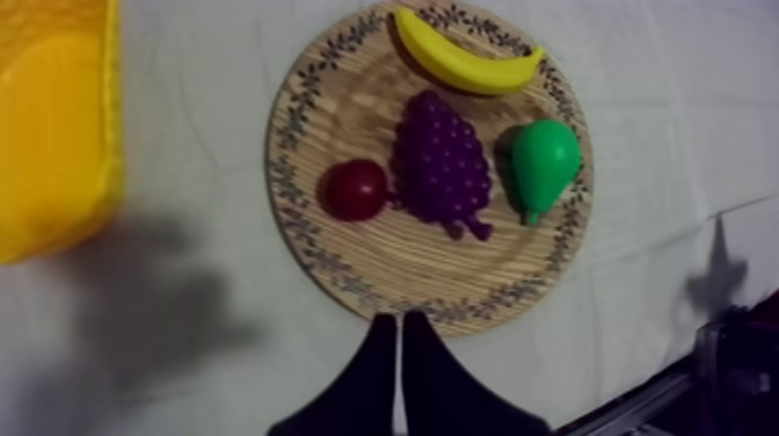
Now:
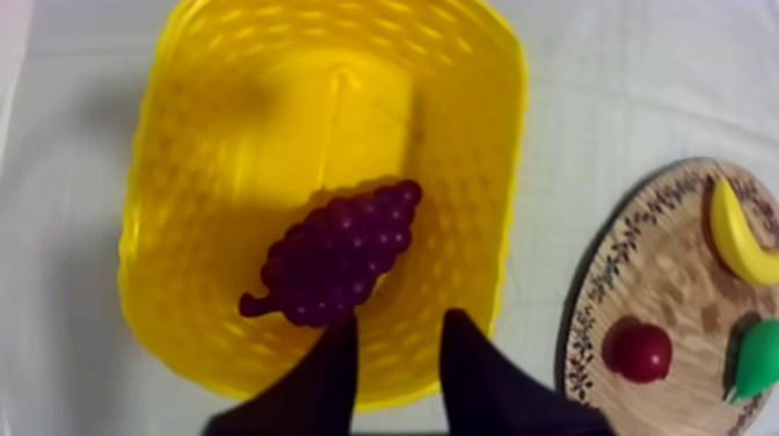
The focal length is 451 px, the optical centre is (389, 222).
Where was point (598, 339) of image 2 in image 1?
[309, 184]
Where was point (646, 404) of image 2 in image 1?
[406, 242]
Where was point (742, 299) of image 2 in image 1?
[495, 116]
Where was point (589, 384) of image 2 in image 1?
[316, 230]
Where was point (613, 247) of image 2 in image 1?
[293, 99]
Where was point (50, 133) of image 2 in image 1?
out of view
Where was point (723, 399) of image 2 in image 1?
[522, 223]
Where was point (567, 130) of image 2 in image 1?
[229, 24]
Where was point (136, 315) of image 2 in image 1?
out of view
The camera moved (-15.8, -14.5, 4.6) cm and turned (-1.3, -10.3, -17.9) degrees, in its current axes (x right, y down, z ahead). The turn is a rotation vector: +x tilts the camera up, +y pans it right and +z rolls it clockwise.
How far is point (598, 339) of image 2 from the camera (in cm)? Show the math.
Match in image 1: (309, 184)
Lens distortion: too large to triangulate
Depth ≈ 32.9 cm
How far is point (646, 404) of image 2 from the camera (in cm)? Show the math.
Match in image 1: (406, 242)
Lens distortion: too large to triangulate
Depth ≈ 34.1 cm
